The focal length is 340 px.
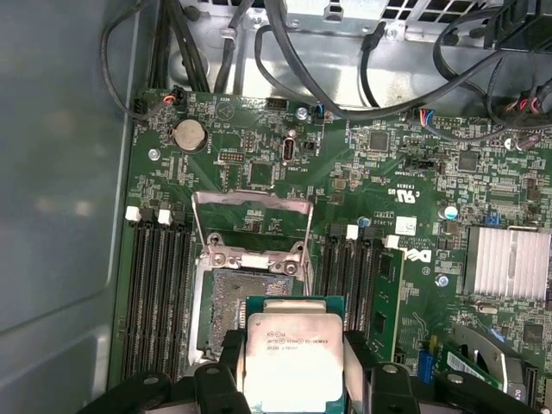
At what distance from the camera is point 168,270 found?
0.223 meters

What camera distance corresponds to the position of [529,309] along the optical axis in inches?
8.52

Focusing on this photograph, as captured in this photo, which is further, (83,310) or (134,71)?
(134,71)

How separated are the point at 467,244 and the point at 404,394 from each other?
0.508ft

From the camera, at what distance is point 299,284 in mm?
219

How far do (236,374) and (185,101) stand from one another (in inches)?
6.80

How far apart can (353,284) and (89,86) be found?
0.189 m

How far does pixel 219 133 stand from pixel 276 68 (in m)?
0.062

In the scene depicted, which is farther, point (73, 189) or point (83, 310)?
point (83, 310)

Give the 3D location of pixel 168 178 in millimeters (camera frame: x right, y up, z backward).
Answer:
(-69, 21, -226)

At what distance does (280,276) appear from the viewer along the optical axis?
21.8 cm

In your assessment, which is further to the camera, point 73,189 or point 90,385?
point 90,385

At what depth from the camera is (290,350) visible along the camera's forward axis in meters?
0.152

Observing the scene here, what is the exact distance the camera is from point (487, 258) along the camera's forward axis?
20.8cm

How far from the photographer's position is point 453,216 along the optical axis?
0.693 feet

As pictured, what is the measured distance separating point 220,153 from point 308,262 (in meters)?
0.091

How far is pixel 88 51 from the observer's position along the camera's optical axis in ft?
0.571

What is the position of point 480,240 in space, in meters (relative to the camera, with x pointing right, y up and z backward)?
(0.126, -0.018, -0.207)

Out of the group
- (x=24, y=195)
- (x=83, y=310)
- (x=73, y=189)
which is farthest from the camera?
(x=83, y=310)

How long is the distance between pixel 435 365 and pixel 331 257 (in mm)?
88

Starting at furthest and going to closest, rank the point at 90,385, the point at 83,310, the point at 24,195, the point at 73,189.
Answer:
the point at 90,385 → the point at 83,310 → the point at 73,189 → the point at 24,195

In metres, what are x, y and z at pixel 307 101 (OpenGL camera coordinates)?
(0.022, 0.071, -0.221)

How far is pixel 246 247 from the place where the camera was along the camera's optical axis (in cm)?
22.3
